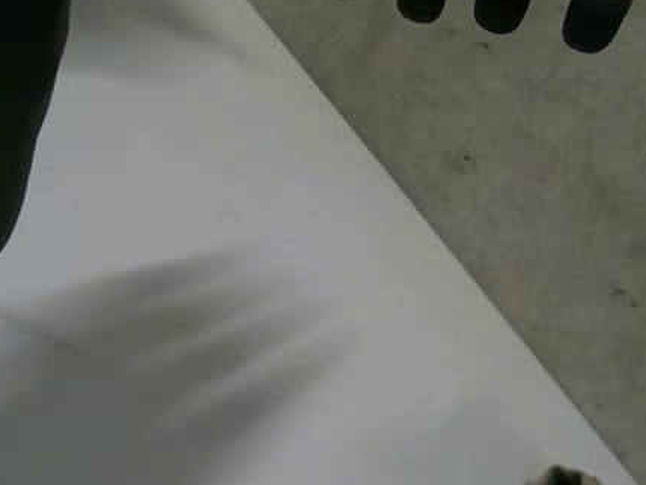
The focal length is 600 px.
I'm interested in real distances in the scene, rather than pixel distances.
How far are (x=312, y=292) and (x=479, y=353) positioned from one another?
0.210 meters

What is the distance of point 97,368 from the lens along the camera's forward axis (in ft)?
0.713

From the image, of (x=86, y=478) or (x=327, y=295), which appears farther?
(x=327, y=295)

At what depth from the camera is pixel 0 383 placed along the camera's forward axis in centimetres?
18.7

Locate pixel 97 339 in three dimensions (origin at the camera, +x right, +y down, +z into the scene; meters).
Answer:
(-0.086, 0.037, 0.226)

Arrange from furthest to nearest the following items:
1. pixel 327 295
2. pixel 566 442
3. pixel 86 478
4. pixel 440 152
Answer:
1. pixel 440 152
2. pixel 566 442
3. pixel 327 295
4. pixel 86 478

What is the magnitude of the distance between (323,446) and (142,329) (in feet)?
0.335

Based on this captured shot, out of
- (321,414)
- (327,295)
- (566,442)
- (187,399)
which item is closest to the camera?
(187,399)

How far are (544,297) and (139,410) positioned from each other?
1.640 ft

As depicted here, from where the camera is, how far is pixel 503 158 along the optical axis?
62.0cm

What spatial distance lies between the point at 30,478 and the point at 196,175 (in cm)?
21.2

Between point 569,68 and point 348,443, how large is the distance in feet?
1.498

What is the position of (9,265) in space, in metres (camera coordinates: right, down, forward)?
(-0.116, 0.009, 0.218)

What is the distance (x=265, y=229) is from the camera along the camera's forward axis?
1.228 feet

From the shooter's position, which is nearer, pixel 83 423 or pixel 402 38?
pixel 83 423

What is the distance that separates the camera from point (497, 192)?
2.059 ft

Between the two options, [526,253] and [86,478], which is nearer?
[86,478]

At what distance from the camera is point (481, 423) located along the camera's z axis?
0.420 m

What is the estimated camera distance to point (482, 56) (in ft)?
2.022

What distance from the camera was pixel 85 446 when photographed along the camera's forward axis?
194 mm

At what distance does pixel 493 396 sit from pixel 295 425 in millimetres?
244

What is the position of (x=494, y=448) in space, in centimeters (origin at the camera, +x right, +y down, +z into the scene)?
(11.8, 14.1, 41.1)

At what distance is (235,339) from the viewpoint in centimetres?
28.5
